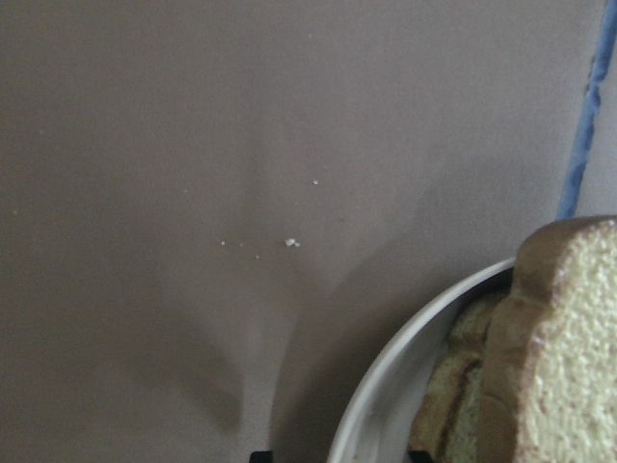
ok so the surface at (46,359) and the surface at (440,243), which one is further away from the camera in this shot
Answer: surface at (440,243)
what is distance of the surface at (132,291) to the camera
I need it in metres. Just the number.
Answer: 0.150
Quick one: depth of the surface at (30,124) (metres)? Just the number.
Answer: 0.137
Depth reading at the surface at (468,316) (metres)? Just the number.
Answer: 0.168
Determine whether the surface at (514,179) or the surface at (272,291) is closer to the camera.
Answer: surface at (272,291)
Please give distance of the surface at (468,316) from the surface at (30,124). I need it in metres. Just the number.
Answer: 0.162
